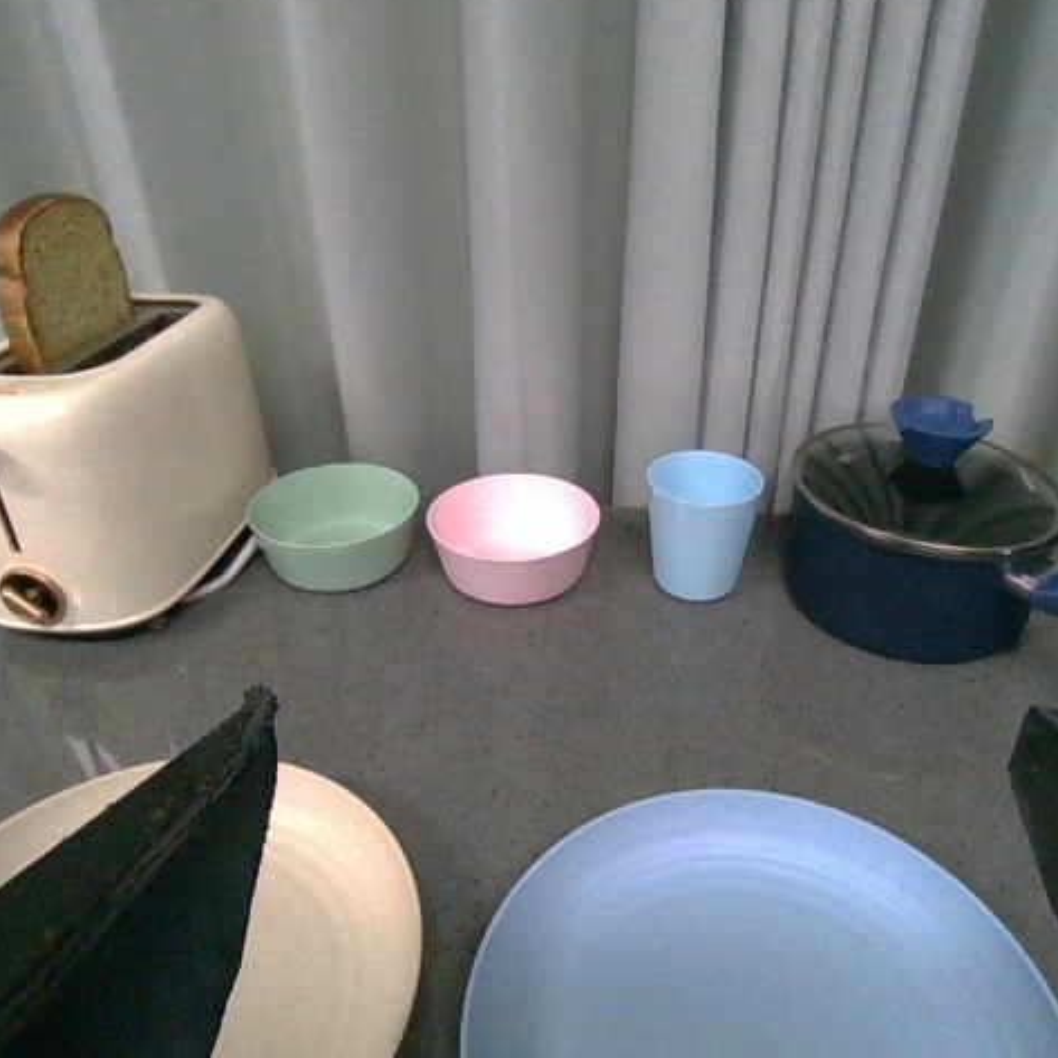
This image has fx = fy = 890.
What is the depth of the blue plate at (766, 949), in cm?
36.4
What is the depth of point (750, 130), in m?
0.55
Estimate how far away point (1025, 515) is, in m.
0.53
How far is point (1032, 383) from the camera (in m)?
0.63
